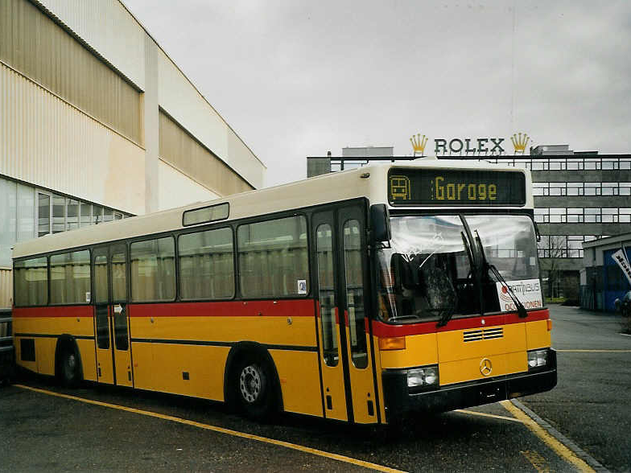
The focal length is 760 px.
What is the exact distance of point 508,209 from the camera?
8331mm

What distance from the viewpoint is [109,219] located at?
25596mm

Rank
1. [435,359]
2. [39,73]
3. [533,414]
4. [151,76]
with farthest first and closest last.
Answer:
[151,76] > [39,73] > [533,414] > [435,359]

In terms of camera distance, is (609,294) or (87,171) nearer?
(87,171)

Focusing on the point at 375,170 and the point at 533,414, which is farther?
the point at 533,414

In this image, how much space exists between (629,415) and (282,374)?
14.0 feet

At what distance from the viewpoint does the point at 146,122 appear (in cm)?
2875

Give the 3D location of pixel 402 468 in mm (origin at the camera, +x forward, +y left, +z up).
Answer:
(6912, -789, -2098)

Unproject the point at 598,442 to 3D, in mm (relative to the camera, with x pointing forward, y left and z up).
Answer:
(7871, -2898, -2107)

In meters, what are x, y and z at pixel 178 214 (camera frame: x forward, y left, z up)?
(10.97, 1.98, 0.32)

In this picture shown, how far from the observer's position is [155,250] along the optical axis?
1145cm

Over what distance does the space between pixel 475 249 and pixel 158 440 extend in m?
4.09

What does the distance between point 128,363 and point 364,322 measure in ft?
18.7

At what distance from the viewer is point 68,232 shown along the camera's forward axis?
1419cm

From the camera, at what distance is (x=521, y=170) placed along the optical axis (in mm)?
8569

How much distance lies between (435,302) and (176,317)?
182 inches

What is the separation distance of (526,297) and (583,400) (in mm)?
3336

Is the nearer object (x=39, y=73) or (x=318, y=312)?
(x=318, y=312)

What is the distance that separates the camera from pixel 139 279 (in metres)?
11.8

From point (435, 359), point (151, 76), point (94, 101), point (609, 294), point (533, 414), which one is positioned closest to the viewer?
point (435, 359)

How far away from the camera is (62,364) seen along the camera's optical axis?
14.1 metres

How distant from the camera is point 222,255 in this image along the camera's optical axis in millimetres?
9974

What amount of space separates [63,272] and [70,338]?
123 cm
